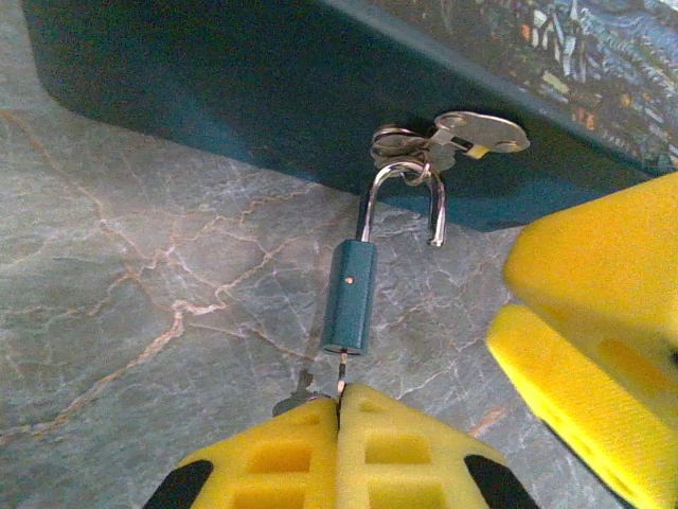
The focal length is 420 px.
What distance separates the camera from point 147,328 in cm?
10.8

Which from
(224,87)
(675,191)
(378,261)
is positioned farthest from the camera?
(378,261)

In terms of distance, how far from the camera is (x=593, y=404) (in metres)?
0.111

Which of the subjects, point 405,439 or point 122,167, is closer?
point 405,439

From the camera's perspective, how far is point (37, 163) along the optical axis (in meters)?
0.099

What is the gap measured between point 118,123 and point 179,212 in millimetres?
27

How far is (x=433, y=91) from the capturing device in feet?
0.252

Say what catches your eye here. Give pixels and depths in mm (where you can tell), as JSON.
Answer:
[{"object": "thin silver key", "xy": [341, 380]}, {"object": "padlock", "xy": [350, 297], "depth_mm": 92}, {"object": "blue swirl-painted box", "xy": [212, 85], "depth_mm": 86}]

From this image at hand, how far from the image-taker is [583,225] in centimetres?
7.5

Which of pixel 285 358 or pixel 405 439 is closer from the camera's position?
pixel 405 439

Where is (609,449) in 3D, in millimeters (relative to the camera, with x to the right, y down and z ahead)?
(70, 49, 105)

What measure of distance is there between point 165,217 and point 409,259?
8.5 centimetres

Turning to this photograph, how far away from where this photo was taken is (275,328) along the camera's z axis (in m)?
0.126

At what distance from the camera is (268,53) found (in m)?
0.074

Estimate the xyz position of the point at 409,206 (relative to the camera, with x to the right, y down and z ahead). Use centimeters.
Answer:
(2.7, -1.8, 15.1)

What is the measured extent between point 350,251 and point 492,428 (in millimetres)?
120

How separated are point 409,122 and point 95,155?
79 mm

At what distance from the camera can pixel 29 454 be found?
0.308 feet
